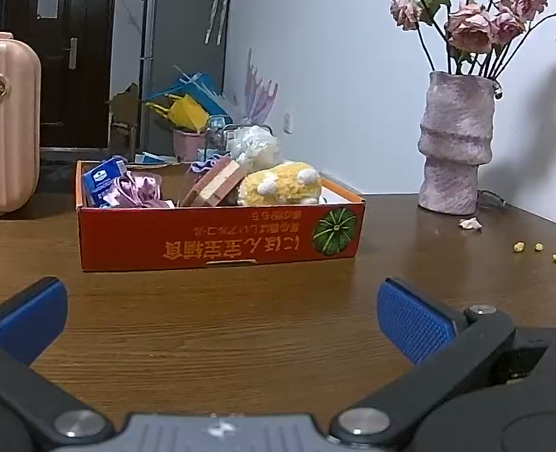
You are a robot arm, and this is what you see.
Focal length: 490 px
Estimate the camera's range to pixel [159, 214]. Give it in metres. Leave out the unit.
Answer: 0.48
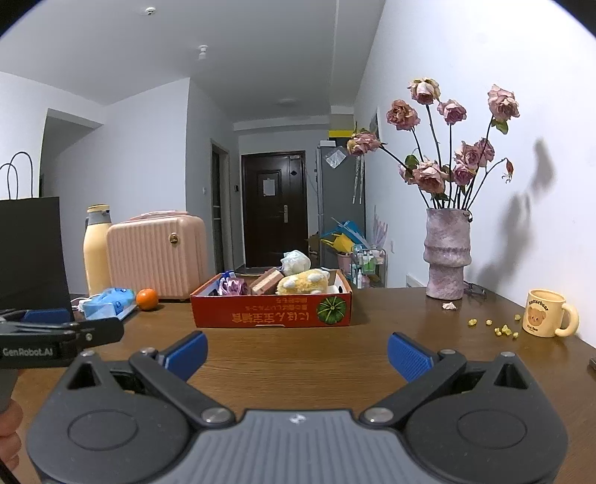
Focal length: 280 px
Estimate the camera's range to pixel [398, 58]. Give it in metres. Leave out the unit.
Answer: 1.30
